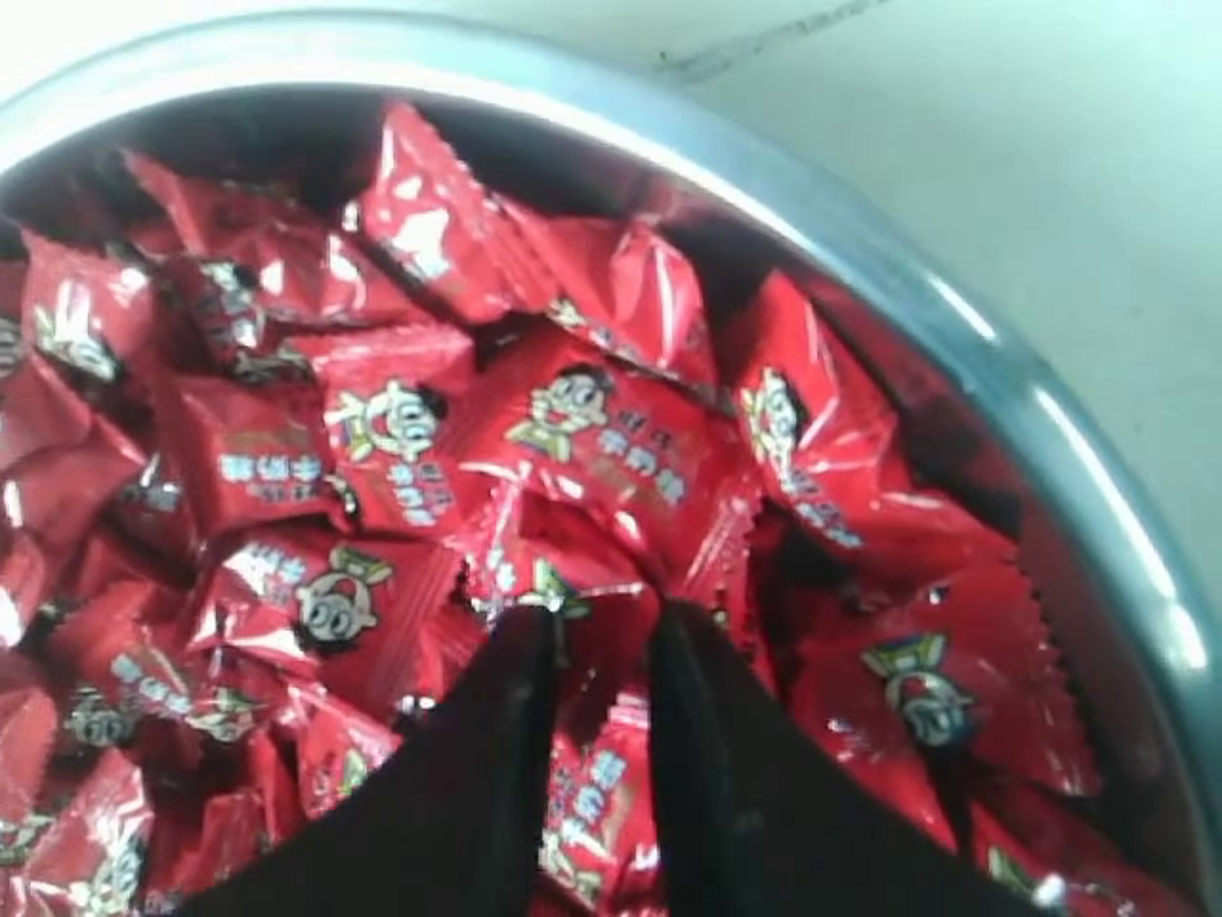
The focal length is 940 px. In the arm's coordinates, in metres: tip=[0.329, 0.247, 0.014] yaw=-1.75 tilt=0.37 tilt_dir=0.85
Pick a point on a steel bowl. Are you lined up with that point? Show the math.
Steel bowl: at (575, 132)
Where the gripper would land: (604, 668)
Error right in the picture ≈ -0.004 m
Error up in the picture ≈ 0.065 m
Picture right, in the arm's axes = (cos(yaw), sin(yaw)) = (cos(-1.75), sin(-1.75)) = (-0.178, -0.984)
Picture up, in the arm's axes = (-sin(yaw), cos(yaw)) = (0.984, -0.178)
Move = error right × picture right + error up × picture up = -0.004 × (-0.178, -0.984) + 0.065 × (0.984, -0.178) = (0.065, -0.008) m
Target = tip + move = (0.329, 0.247) + (0.065, -0.008) = (0.394, 0.239) m
Distance to move = √(0.065² + (-0.008)²) = 0.065 m
Lined up (within 0.02 m)? 0.065 ≥ 0.02, so no
